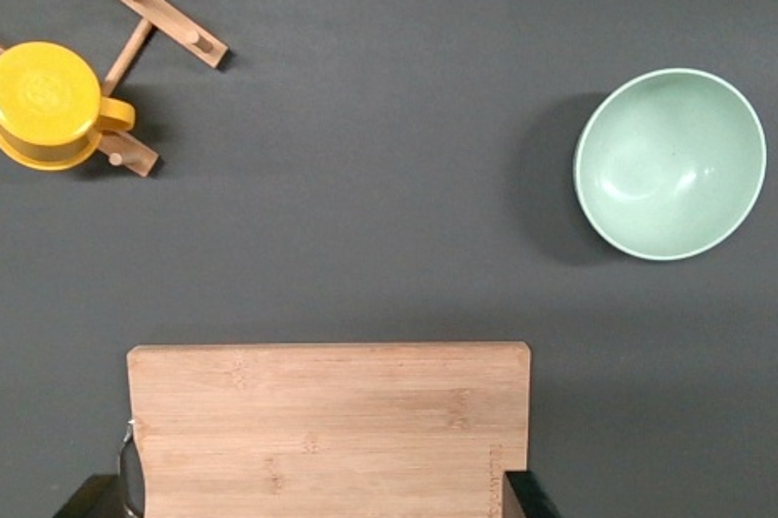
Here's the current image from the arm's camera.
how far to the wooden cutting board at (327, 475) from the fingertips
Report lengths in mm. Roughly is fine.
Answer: Around 399 mm, I'd say.
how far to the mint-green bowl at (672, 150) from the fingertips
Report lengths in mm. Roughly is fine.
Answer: Around 441 mm, I'd say.
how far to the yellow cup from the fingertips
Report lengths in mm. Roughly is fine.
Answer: Around 343 mm, I'd say.
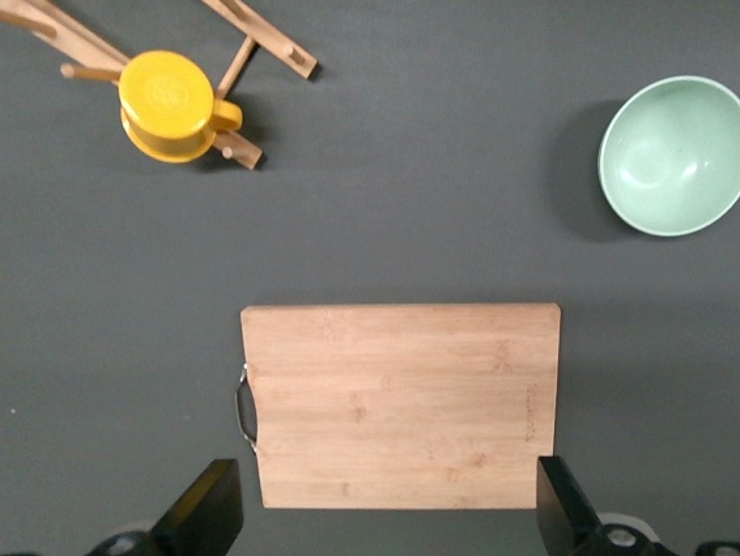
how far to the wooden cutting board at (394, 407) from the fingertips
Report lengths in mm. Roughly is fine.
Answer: Around 389 mm, I'd say.
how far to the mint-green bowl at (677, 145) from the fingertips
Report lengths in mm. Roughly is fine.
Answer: Around 449 mm, I'd say.
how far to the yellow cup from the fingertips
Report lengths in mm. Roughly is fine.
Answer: Around 356 mm, I'd say.
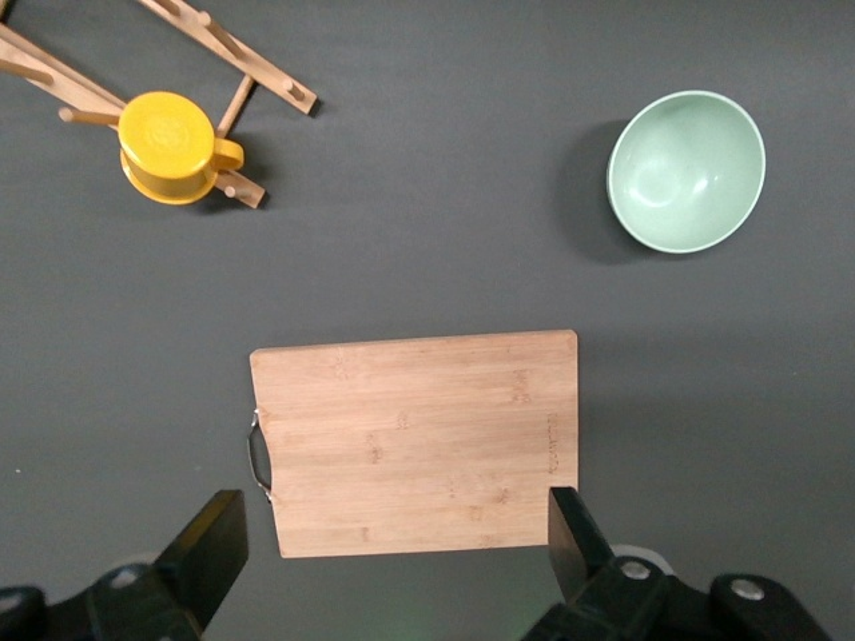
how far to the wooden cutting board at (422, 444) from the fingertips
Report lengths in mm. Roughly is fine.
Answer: Around 383 mm, I'd say.
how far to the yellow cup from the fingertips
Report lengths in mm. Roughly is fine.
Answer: Around 353 mm, I'd say.
